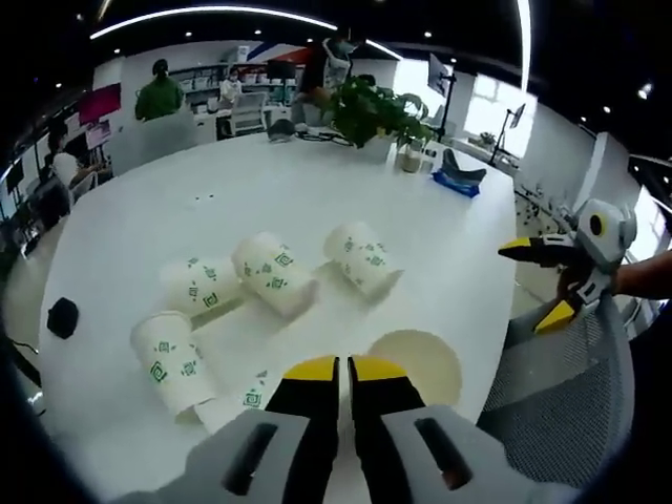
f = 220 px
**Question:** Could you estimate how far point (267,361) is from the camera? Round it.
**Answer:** About 8 inches.

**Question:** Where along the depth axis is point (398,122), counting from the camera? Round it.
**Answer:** About 24 inches.

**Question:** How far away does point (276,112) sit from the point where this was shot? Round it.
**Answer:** About 99 inches.

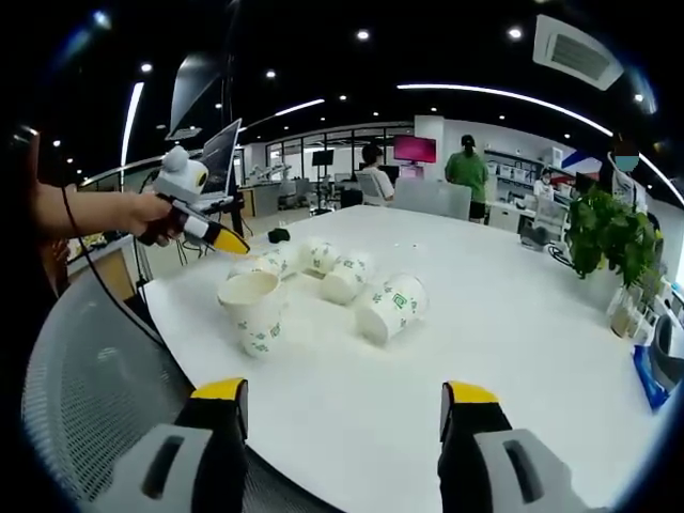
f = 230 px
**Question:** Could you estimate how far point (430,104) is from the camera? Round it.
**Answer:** About 135 inches.

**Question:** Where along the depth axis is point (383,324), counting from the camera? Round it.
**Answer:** About 10 inches.

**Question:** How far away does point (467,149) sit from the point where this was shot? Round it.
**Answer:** About 71 inches.

